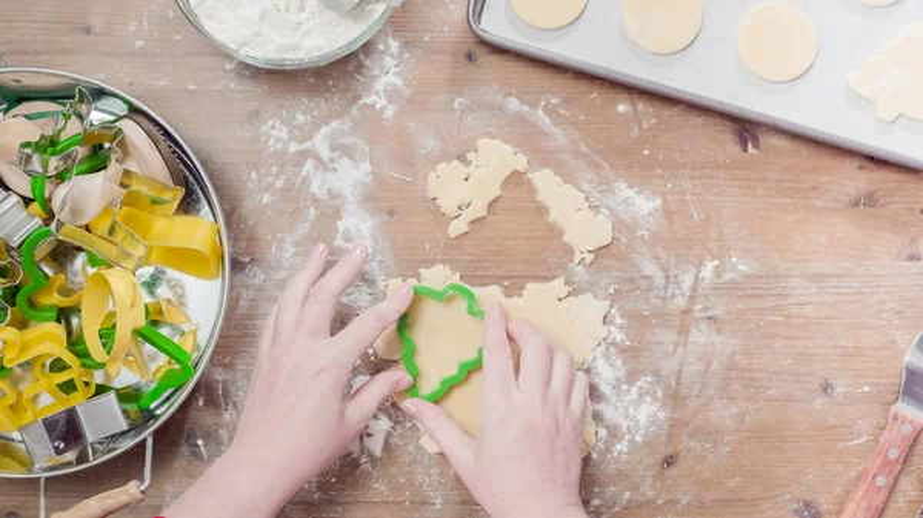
Can you tell how far the yellow plastic cookie cutter at (169, 239) is from the camera?

0.998 m

Please compute the straight-line distance between point (803, 151) and the green plastic cookie cutter at (413, 345).

0.340 m

In the actual world, the metal cookie cutter at (74, 428) is how far from the yellow plastic cookie cutter at (169, 239)?

0.157 m

Less than 0.5 m from the camera: is that where the metal cookie cutter at (74, 428) is?

no

Has the green plastic cookie cutter at (413, 345) got more than 0.53 m of space between it and the camera?

yes

Let me know the depth of point (803, 151).

1.030 m

For this image, is point (880, 239) less than 2 m away from the camera?

yes

